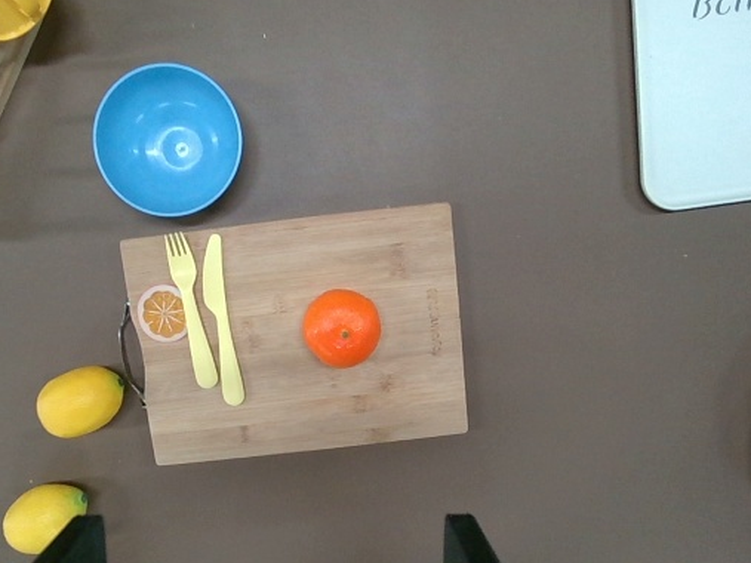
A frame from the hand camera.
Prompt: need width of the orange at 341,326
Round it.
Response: My estimate is 7cm.

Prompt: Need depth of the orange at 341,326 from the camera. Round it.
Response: 52cm, roughly.

